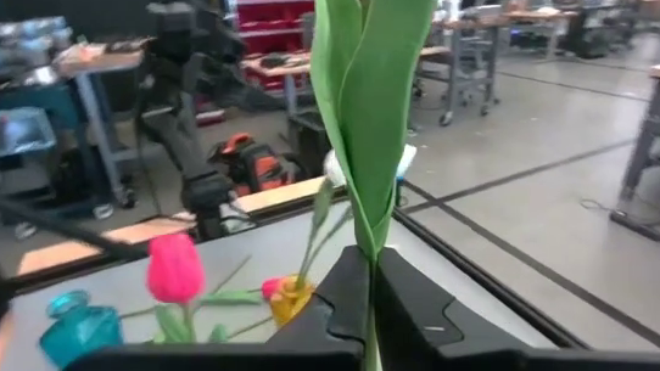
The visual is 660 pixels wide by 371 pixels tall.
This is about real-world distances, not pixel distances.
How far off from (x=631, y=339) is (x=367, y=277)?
195.5cm

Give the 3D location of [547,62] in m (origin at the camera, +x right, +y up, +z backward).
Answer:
(3.458, 1.955, -6.201)

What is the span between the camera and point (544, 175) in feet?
9.374

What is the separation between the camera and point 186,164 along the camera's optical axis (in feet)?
2.503

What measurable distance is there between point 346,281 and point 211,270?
2.228 feet

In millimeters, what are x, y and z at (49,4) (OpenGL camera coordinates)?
(-2634, 1702, -3745)

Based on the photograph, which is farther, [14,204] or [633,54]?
[633,54]

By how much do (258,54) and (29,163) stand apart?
240.2 cm

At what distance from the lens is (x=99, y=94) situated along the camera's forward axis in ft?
8.777

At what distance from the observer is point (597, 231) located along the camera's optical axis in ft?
7.204

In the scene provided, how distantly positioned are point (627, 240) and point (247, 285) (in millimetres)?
2285

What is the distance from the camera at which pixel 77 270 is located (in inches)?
28.72

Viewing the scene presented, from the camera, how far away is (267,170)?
2.072 metres

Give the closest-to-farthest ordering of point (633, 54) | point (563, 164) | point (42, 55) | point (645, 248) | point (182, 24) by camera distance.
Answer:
point (182, 24) < point (645, 248) < point (42, 55) < point (563, 164) < point (633, 54)

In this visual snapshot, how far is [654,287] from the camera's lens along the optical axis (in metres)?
1.767

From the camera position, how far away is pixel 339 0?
0.100m

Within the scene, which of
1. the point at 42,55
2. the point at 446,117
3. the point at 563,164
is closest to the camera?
the point at 42,55

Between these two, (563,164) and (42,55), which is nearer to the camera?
(42,55)

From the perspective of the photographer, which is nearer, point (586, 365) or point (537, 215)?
point (586, 365)

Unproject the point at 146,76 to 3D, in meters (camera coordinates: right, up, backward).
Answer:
(-0.321, 0.192, -0.697)

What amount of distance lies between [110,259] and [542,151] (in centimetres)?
337.0

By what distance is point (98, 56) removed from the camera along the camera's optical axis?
2445 millimetres

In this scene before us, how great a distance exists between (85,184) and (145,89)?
7.678 feet
